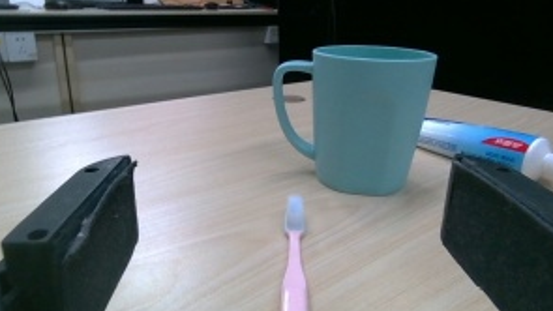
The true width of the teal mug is 107 mm.
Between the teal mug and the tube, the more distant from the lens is the tube.
